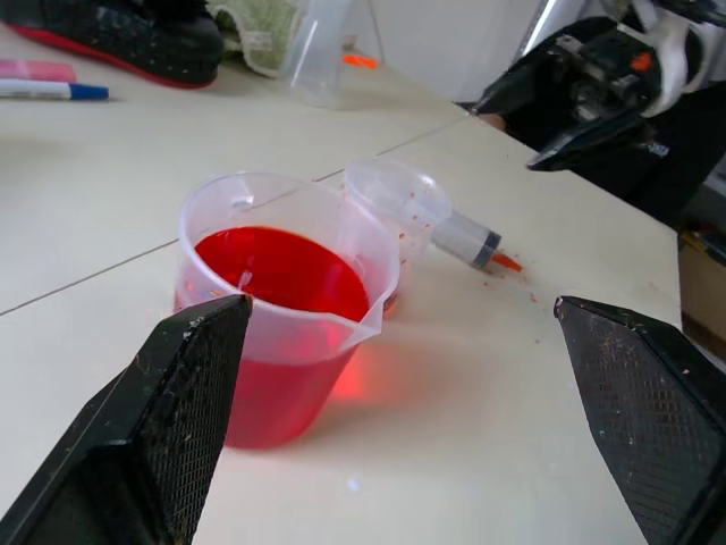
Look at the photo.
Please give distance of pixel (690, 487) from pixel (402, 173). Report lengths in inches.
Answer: I get 10.8 in.
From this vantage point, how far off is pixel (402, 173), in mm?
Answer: Looks like 315 mm.
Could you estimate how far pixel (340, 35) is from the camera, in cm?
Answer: Around 55.7 cm.
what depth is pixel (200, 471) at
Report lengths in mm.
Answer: Roughly 73 mm from the viewpoint.
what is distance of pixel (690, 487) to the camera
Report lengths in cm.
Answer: I'd estimate 6.2 cm.
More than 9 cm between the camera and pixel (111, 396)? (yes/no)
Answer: no
